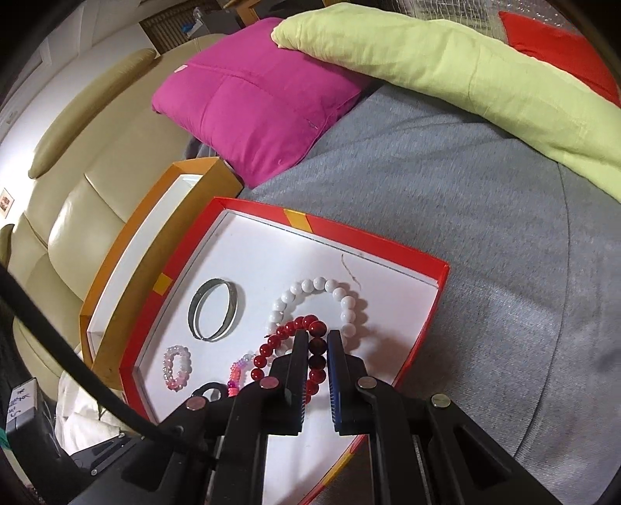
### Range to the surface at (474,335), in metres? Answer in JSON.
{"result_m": 0.125}

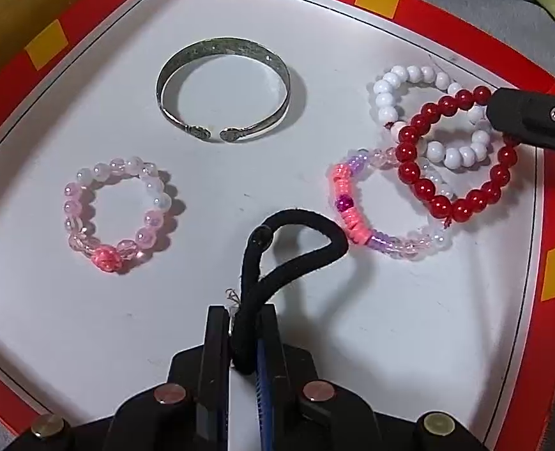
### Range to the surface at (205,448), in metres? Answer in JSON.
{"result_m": 0.069}

